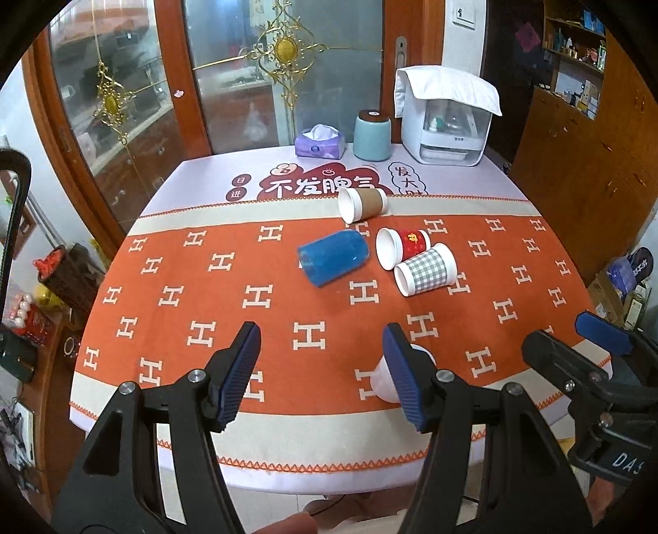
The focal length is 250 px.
How far away from the viewer does the surface at (x=361, y=251) sit, in millimetres? Just the number.
421

How far away from the viewer does the surface at (x=161, y=191) sit, in millimetres? Just the number.
668

How far away from the viewer does the surface at (x=110, y=202) sit, in millimetres? Just the number.
1071

How far away from the viewer does the surface at (x=521, y=172) sit, in millimetres? Just the number.
1797

How far away from the viewer does the surface at (x=199, y=263) sit, in millimetres? Just the number.
466

